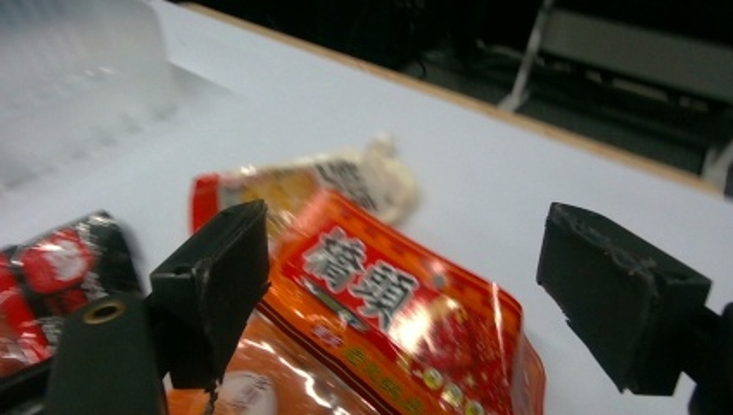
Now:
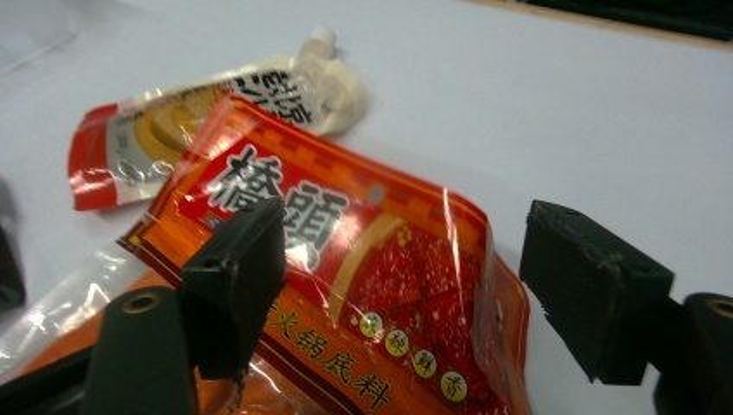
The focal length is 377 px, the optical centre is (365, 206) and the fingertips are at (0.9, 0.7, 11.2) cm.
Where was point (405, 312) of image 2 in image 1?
[460, 372]
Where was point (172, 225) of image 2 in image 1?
[276, 285]
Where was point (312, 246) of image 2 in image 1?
[387, 314]
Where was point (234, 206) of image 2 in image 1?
[325, 274]
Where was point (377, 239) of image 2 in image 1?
[440, 315]
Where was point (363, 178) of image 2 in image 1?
[429, 267]
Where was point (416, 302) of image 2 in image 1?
[469, 366]
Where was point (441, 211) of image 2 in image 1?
[491, 301]
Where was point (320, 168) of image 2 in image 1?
[394, 253]
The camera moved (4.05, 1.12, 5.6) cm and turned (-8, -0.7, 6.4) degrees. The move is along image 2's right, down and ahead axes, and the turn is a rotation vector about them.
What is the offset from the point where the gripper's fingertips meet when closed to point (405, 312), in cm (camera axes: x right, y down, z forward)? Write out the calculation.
In image 1: (460, 372)
Lens distortion: small
Without the rotation = (460, 372) rotated by (8, 0.7, -6.4) degrees = (475, 302)
Disparity in x = 475 - 405 = 70 px
Pixels from centre = 475 - 365 = 110 px
Depth = (focal length × move right - pixels from centre × move ahead) / disparity = (377 × 4.05 - 110 × 5.6) / 70 = (1526.85 - 616) / 70 = 910.85 / 70 = 13.0 cm
Right of the camera = (x - centre x) × depth / focal length = (405 - 365) × 13.0 / 377 = 1.4 cm
Down from the camera = (y - centre y) × depth / focal length = (312 - 206) × 13.0 / 377 = 3.7 cm
Offset = (right, down, depth) - fingertips = (1.4, 3.7, 13.0) - (0.9, 0.7, 11.2) = (0.5, 3.0, 1.8) cm
Would closing now pinch that exact spot? no
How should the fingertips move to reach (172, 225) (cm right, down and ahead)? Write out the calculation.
In image 1: (276, 285)
Lens distortion: small
Without the rotation = (276, 285) rotated by (8, 0.7, -6.4) degrees = (289, 240)
Disparity in x = 289 - 172 = 117 px
Pixels from centre = 289 - 365 = -76 px
Depth = (focal length × move right - pixels from centre × move ahead) / disparity = (377 × 4.05 - (-76) × 5.6) / 117 = (1526.85 - (-425.6)) / 117 = 1952.45 / 117 = 16.7 cm
Right of the camera = (x - centre x) × depth / focal length = (172 - 365) × 16.7 / 377 = -8.5 cm
Down from the camera = (y - centre y) × depth / focal length = (225 - 206) × 16.7 / 377 = 0.8 cm
Offset = (right, down, depth) - fingertips = (-8.5, 0.8, 16.7) - (0.9, 0.7, 11.2) = (-9.4, 0.1, 5.5) cm
Would closing now pinch that exact spot? no
